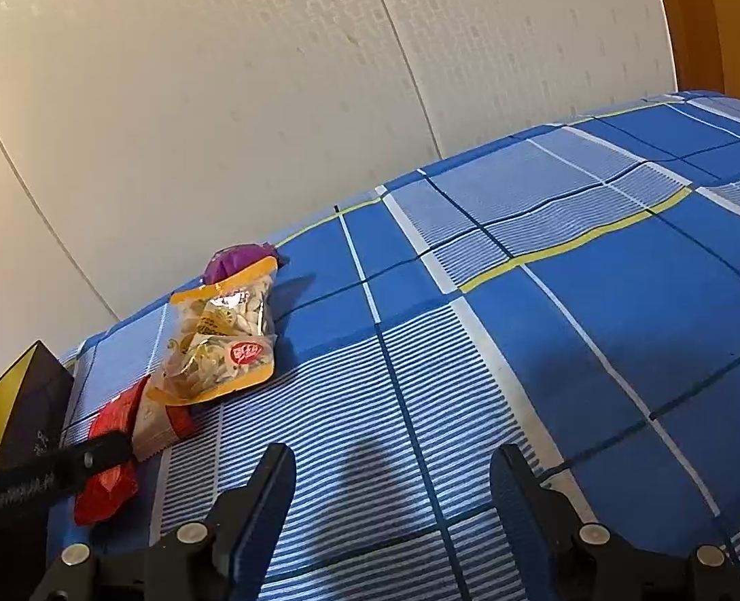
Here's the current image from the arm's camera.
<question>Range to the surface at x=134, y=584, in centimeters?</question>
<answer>5.8 centimeters</answer>
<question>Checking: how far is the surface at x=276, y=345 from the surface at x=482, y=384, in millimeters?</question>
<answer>126 millimeters</answer>
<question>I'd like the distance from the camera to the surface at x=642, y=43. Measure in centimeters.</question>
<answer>36.0 centimeters</answer>
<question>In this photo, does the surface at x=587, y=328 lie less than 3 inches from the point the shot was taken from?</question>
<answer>No</answer>
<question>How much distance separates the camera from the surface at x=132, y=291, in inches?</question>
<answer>16.0 inches</answer>
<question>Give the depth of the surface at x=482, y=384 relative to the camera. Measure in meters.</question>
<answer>0.160 meters</answer>
